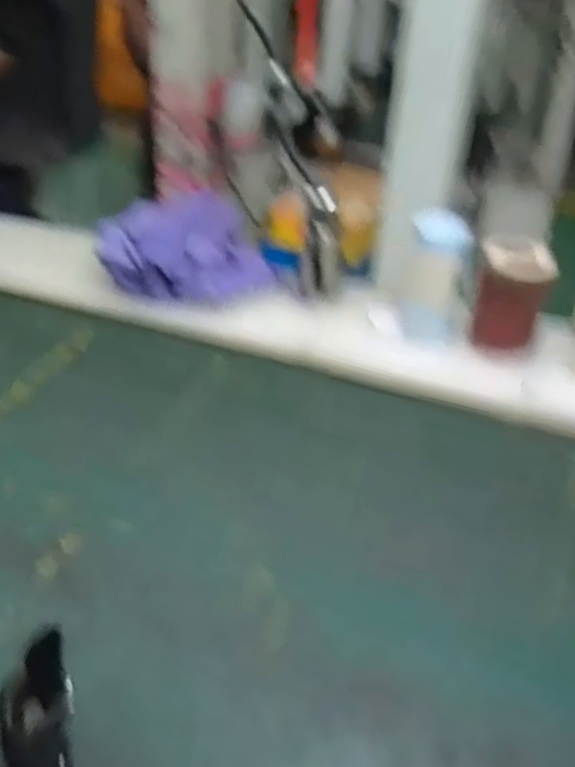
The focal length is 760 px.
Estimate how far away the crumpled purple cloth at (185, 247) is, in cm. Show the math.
Edge pixels: (95, 252), (261, 252)
Real size ≈ 29.9 cm
Size in the image = 261 − 95 = 166 px
Depth = focal length × real size ÷ size in the image = 760 × 29.9 ÷ 166 = 136.9 cm
